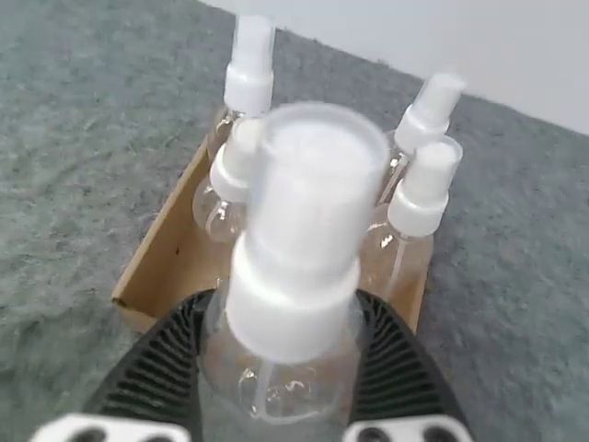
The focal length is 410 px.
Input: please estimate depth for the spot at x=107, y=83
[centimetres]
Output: 37.5
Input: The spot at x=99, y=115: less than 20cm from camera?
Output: No.
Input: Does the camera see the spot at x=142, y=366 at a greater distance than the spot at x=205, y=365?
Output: No.
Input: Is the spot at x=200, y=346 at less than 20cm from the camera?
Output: Yes.
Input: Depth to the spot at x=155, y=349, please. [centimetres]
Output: 9.7
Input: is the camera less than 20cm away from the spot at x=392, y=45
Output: No.
